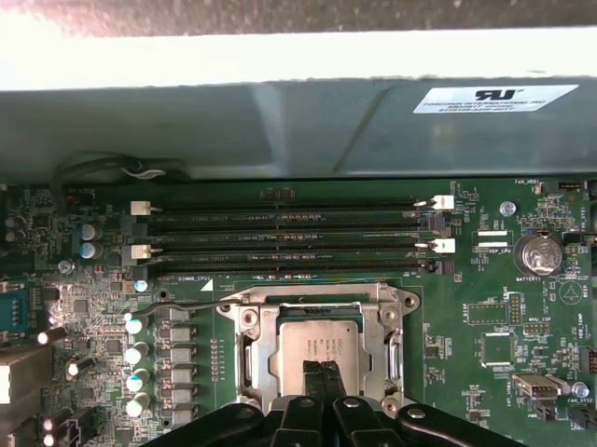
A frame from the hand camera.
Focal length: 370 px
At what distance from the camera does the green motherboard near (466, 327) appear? 189 millimetres
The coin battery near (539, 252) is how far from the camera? 184 millimetres
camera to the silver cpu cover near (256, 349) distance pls 180 millimetres
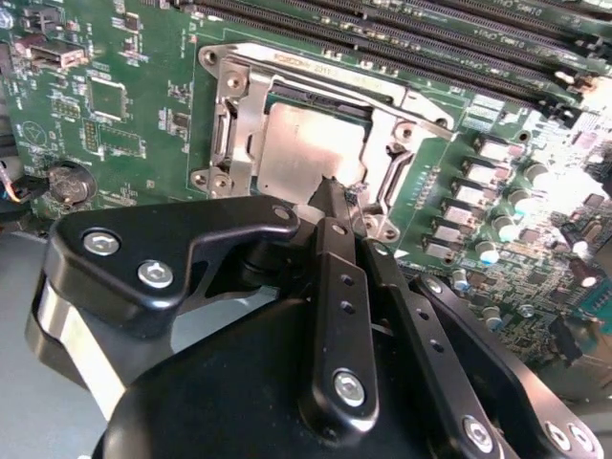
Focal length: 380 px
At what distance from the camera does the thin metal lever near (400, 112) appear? 145 millimetres
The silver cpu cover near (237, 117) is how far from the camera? 153 millimetres
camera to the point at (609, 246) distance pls 164 millimetres
